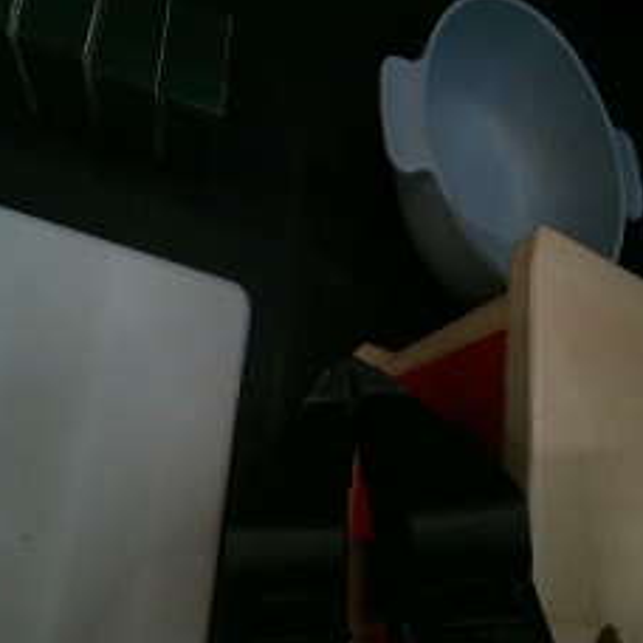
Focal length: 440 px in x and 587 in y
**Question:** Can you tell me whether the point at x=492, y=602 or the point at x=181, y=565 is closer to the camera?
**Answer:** It looks like the point at x=492, y=602 is nearer.

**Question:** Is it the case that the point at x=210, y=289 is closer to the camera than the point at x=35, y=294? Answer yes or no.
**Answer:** No

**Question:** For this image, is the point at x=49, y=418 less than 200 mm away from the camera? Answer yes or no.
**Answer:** Yes

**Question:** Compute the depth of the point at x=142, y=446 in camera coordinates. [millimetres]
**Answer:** Approximately 156 mm.

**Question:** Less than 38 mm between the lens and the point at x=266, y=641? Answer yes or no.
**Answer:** No

